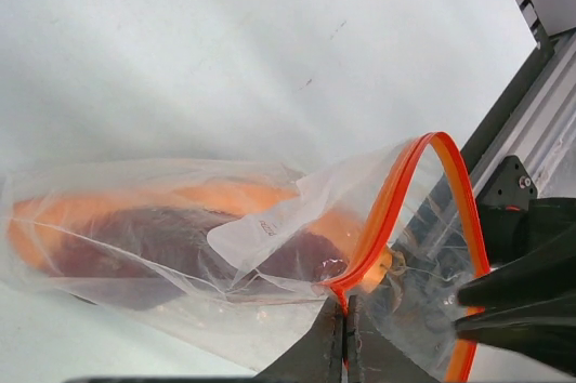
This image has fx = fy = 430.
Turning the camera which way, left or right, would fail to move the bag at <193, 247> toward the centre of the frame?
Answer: right
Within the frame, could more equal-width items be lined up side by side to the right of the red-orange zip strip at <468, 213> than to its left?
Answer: no
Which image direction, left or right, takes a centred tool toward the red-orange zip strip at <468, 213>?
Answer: right
